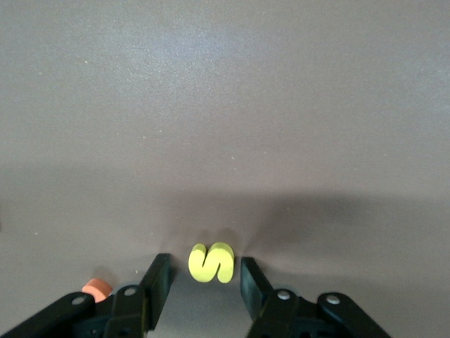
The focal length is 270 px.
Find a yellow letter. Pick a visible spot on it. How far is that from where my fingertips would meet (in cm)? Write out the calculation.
Where the fingertips would meet: pixel (208, 269), depth ≈ 16.4 cm
Yellow letter: pixel (204, 265), depth ≈ 14.7 cm
Ahead = object depth − fingertip depth = 14.7 − 16.4 = -1.7 cm
Right of the fingertips ≈ -0.1 cm
Down from the fingertips ≈ -0.8 cm
Straight-line distance = √(ahead² + right² + down²) = √((-1.7)² + (-0.1)² + (-0.8)²) = 1.9 cm
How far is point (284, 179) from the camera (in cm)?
14.7
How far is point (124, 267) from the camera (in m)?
0.160
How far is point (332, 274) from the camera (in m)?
0.152
